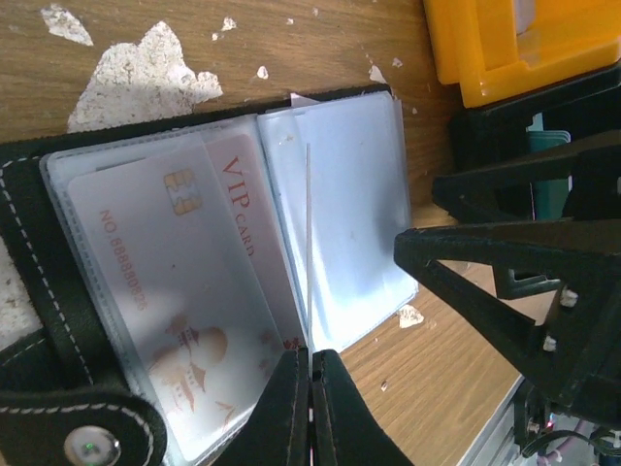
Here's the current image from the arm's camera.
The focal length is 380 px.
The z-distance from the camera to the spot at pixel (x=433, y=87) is 21.1 cm.
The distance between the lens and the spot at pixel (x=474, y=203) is 19.0 cm.
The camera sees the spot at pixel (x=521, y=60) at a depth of 19.2 cm.
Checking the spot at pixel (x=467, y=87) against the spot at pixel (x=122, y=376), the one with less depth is the spot at pixel (x=122, y=376).
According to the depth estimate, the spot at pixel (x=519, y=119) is 18.3 cm from the camera.
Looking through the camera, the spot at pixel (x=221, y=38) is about 11.9 cm away.
